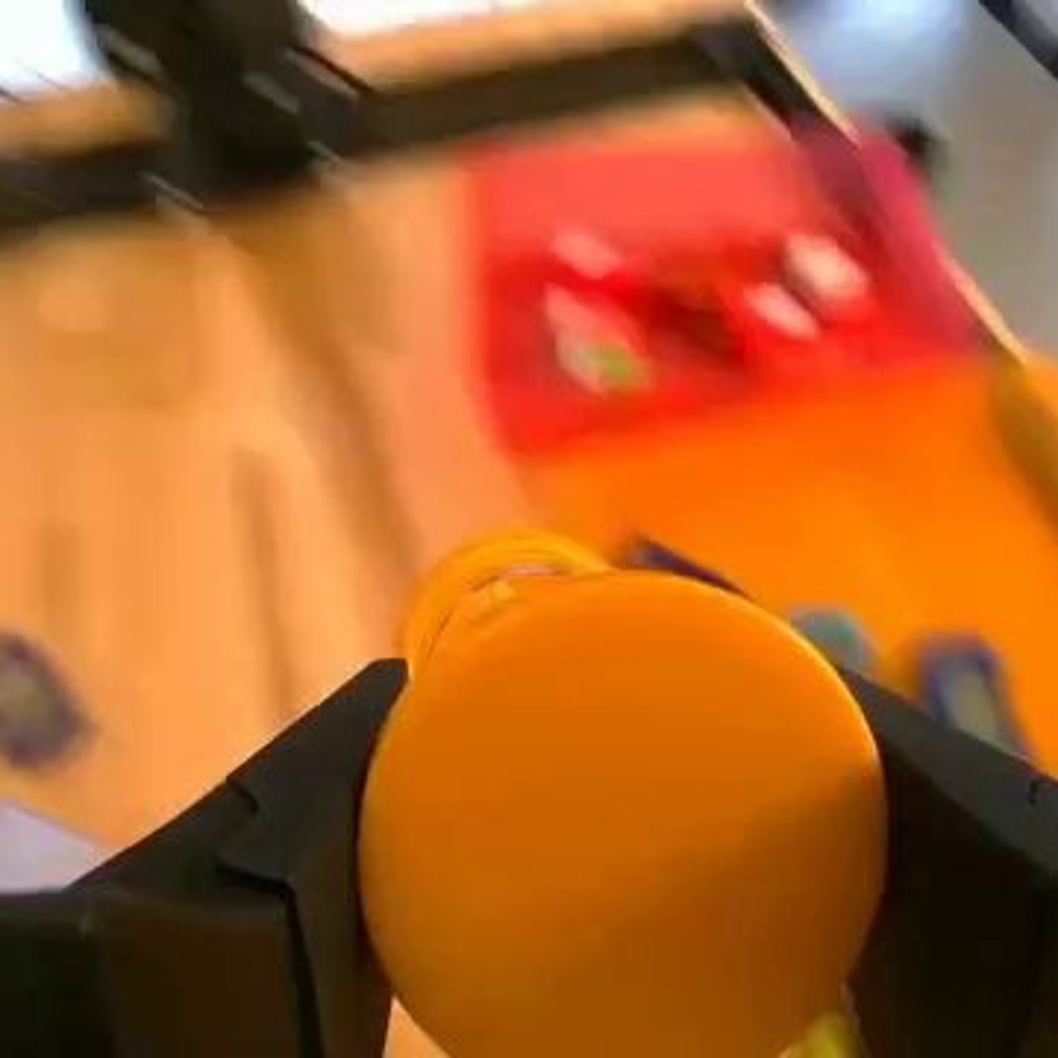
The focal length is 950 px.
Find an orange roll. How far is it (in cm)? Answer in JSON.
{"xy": [618, 800], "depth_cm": 7.3}
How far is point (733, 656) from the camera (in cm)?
7.5
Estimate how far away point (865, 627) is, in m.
0.449
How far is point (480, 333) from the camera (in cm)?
54.7
